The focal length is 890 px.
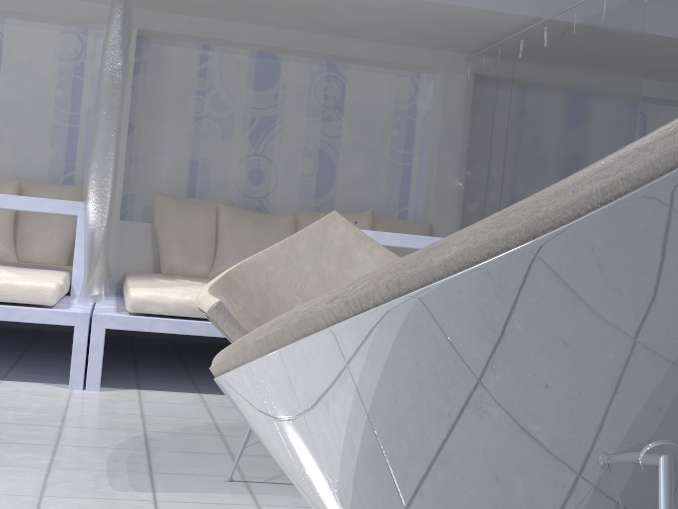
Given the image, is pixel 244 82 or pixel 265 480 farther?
pixel 244 82

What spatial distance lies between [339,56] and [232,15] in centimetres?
77

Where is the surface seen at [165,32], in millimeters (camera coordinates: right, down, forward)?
(-1073, -1371, 5402)

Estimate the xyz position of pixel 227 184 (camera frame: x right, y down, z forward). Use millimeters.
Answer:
(-725, -453, 5698)

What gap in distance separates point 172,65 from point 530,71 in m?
2.22

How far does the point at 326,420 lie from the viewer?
0.86m

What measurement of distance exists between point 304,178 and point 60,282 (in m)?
2.54

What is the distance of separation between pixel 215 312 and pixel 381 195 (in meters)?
3.81

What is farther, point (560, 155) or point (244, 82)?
point (244, 82)

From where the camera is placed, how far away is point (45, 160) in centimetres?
541

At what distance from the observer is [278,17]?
530 centimetres

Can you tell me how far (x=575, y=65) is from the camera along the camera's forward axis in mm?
4435

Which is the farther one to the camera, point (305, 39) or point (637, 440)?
point (305, 39)

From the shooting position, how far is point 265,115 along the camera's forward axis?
575 centimetres

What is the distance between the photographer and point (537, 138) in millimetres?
4812

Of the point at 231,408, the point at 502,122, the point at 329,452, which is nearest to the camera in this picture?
the point at 329,452

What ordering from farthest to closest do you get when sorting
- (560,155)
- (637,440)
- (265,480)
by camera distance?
(560,155) → (265,480) → (637,440)

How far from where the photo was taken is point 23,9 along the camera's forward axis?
517 centimetres

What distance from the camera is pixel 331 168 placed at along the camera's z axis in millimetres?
5867

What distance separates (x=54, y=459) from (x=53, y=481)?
0.70 feet

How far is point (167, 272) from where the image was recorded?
5274 mm

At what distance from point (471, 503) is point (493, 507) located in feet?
0.07

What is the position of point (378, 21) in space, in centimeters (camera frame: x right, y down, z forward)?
(23, -137, 523)
